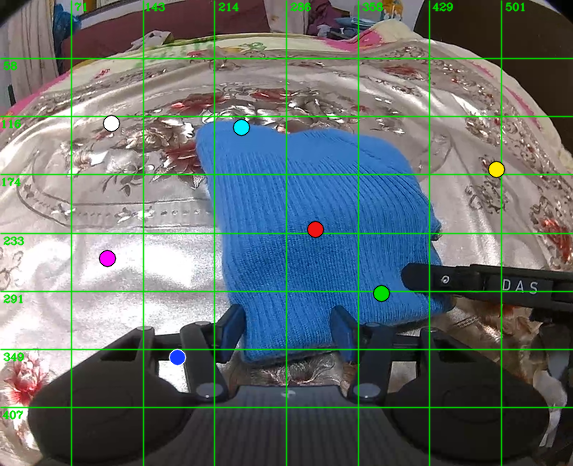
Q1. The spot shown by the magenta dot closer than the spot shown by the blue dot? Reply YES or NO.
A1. NO

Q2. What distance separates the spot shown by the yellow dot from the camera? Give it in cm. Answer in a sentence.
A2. The camera is separated from the spot shown by the yellow dot by 33.7 centimetres.

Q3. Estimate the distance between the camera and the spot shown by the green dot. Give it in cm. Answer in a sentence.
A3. Looking through the camera, the spot shown by the green dot is about 15.8 centimetres away.

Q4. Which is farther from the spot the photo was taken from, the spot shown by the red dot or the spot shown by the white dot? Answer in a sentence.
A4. Out of the spot shown by the red dot and the spot shown by the white dot, the one further from the camera is the spot shown by the white dot.

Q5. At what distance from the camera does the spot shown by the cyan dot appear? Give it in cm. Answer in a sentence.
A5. Relative to the camera, the spot shown by the cyan dot sits at a depth of 25.8 centimetres.

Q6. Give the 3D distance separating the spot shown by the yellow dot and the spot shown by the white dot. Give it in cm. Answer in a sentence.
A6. Measured in 3D, the distance from the spot shown by the yellow dot to the spot shown by the white dot is 64.1 centimetres.

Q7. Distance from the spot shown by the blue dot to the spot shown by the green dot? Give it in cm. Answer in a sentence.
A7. The direct distance between the spot shown by the green dot and the spot shown by the blue dot works out to 12.2 centimetres.

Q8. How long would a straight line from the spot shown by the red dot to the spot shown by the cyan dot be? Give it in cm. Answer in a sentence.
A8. The distance of the spot shown by the red dot from the spot shown by the cyan dot is about 16.4 centimetres.

